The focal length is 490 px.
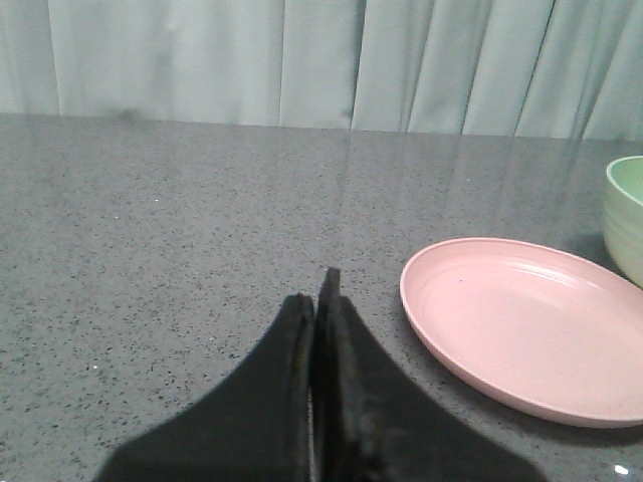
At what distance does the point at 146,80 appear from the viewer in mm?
717

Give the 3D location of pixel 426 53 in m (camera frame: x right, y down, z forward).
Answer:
(0.158, -0.251, 0.753)

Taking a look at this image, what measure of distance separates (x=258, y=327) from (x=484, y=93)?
613 mm

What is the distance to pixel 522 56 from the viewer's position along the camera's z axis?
0.776 metres

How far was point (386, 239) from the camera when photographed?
0.477 metres

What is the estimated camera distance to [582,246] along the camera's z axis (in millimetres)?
495

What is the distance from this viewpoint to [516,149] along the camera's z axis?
0.771 m

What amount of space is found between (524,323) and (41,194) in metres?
0.468

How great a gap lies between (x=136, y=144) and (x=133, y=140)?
0.049 feet

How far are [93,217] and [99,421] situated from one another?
0.249 m

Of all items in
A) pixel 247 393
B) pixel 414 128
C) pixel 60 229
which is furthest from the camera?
pixel 414 128

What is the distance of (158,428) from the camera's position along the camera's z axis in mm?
63

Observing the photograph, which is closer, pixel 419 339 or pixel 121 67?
pixel 419 339

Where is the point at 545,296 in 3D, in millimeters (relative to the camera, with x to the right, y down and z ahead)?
(180, 63, 402)

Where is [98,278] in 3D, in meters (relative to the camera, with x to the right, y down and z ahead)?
(-0.173, 0.046, 0.384)

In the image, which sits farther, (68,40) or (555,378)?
(68,40)

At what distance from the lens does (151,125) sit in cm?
72.8

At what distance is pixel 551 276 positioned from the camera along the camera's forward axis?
421 millimetres

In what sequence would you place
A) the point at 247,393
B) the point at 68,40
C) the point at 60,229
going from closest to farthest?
the point at 247,393, the point at 60,229, the point at 68,40

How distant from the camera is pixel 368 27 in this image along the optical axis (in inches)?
28.44

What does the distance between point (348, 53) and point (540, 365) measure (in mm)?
541

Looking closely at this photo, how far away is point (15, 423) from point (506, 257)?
0.375 meters

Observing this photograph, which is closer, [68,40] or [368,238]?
[368,238]
